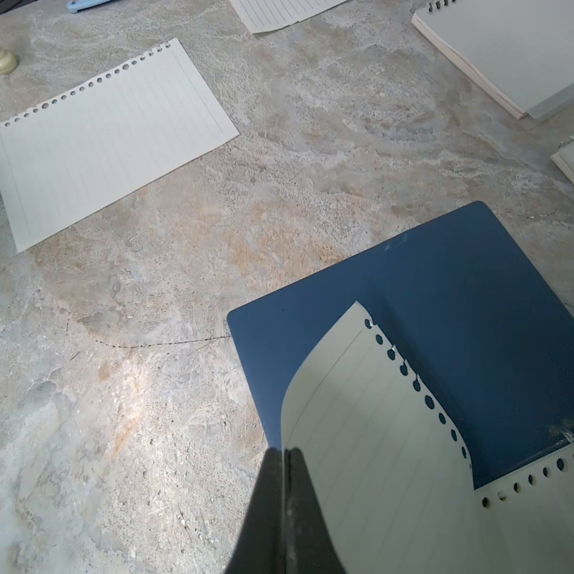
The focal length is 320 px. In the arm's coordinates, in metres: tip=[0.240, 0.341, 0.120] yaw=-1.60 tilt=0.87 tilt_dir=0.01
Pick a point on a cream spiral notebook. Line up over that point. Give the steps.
Cream spiral notebook: at (512, 529)
Going straight down, the gripper lands at: (282, 450)
Gap right in the picture ≈ 0.127 m
Gap up in the picture ≈ -0.035 m
Picture right, in the arm's axes = (cos(yaw), sin(yaw)) = (cos(-1.60), sin(-1.60)) = (-0.029, -1.000)
Picture up, in the arm's axes = (-sin(yaw), cos(yaw)) = (1.000, -0.029)
Move = gap right · picture right + gap up · picture up = 0.127 · (-0.029, -1.000) + (-0.035) · (1.000, -0.029) = (-0.039, -0.126) m
New position = tip + move = (0.240, 0.341) + (-0.039, -0.126) = (0.201, 0.215) m
Distance to move = √((-0.039)² + (-0.126)²) = 0.132 m
Lined up before the move (within 0.02 m)? 0.132 ≥ 0.02, so no
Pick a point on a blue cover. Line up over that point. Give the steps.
Blue cover: at (451, 290)
Going straight down, the gripper lands at: (282, 450)
Gap right in the picture ≈ 0.119 m
Gap up in the picture ≈ 0.098 m
Picture right, in the arm's axes = (cos(yaw), sin(yaw)) = (cos(-1.60), sin(-1.60)) = (-0.029, -1.000)
Picture up, in the arm's axes = (-sin(yaw), cos(yaw)) = (1.000, -0.029)
Move = gap right · picture right + gap up · picture up = 0.119 · (-0.029, -1.000) + 0.098 · (1.000, -0.029) = (0.095, -0.122) m
New position = tip + move = (0.240, 0.341) + (0.095, -0.122) = (0.335, 0.219) m
Distance to move = √(0.095² + (-0.122)²) = 0.155 m
Lined up before the move (within 0.02 m)? 0.155 ≥ 0.02, so no
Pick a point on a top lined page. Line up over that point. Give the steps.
Top lined page: at (263, 22)
Going straight down, the gripper lands at: (282, 450)
Gap right in the picture ≈ -0.021 m
Gap up in the picture ≈ 0.383 m
Picture right, in the arm's axes = (cos(yaw), sin(yaw)) = (cos(-1.60), sin(-1.60)) = (-0.029, -1.000)
Picture up, in the arm's axes = (-sin(yaw), cos(yaw)) = (1.000, -0.029)
Move = gap right · picture right + gap up · picture up = -0.021 · (-0.029, -1.000) + 0.383 · (1.000, -0.029) = (0.384, 0.010) m
New position = tip + move = (0.240, 0.341) + (0.384, 0.010) = (0.624, 0.351) m
Distance to move = √(0.384² + 0.010²) = 0.384 m
Lined up before the move (within 0.02 m)? 0.384 ≥ 0.02, so no
